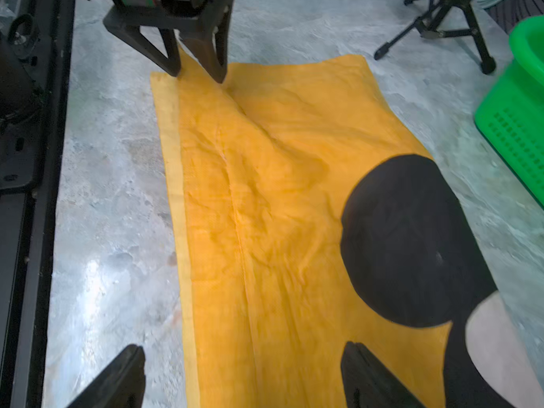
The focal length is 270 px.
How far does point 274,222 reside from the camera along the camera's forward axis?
9.81 inches

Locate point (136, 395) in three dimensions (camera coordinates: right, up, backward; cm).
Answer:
(-4.7, -6.1, -8.5)

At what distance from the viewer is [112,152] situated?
0.26 metres

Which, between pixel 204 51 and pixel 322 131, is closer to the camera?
pixel 204 51

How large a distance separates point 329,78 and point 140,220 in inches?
11.35

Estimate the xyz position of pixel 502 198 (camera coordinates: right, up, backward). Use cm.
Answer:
(26.5, 0.5, -35.1)

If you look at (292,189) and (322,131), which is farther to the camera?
(322,131)

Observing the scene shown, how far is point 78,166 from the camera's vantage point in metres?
0.24

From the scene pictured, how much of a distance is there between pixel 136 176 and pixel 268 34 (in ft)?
0.98

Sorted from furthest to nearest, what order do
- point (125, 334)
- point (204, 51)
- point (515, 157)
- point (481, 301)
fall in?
1. point (515, 157)
2. point (481, 301)
3. point (204, 51)
4. point (125, 334)

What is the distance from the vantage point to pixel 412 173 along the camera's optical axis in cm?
28.4

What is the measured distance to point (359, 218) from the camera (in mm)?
271

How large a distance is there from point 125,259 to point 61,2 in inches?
14.70

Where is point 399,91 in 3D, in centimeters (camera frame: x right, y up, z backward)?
(17.7, 15.0, -41.0)

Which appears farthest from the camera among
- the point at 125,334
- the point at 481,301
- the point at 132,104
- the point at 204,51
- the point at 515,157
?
the point at 515,157

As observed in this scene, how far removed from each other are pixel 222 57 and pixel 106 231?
0.606 ft

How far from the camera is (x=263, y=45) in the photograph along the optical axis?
400mm

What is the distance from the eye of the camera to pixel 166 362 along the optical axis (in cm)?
19.1

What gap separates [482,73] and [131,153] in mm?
532

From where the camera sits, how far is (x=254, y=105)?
324 millimetres

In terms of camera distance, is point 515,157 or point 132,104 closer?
point 132,104

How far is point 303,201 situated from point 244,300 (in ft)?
0.33

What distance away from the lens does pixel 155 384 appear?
0.18 metres
